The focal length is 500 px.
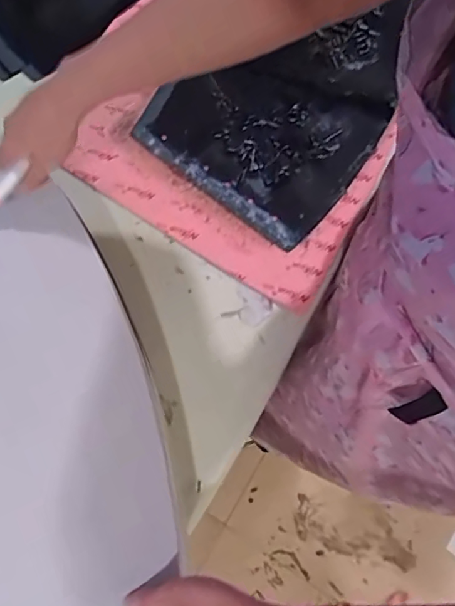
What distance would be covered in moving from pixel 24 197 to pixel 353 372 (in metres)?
0.395

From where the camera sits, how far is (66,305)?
0.559 meters

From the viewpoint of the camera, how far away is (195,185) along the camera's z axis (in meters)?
0.664

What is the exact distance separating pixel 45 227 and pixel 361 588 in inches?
43.81

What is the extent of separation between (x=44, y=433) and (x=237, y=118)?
18.82 inches

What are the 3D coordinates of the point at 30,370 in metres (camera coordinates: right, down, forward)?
(-0.224, 0.076, 0.532)

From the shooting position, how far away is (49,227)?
1.804ft

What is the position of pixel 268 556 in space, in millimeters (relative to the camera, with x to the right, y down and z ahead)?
(81, 596, 1220)

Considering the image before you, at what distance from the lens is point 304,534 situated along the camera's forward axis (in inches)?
49.51

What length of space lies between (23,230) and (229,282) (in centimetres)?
25.6

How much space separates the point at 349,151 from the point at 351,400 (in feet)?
1.139

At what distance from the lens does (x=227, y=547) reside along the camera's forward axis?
1200 millimetres

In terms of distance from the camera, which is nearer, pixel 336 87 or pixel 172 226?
pixel 172 226

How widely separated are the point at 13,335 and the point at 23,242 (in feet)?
0.351

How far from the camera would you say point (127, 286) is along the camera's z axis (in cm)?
61.6

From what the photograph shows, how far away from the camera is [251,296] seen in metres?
0.627

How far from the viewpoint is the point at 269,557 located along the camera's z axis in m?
1.220

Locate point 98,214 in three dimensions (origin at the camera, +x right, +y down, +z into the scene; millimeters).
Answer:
(-171, -114, 628)

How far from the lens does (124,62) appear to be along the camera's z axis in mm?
422
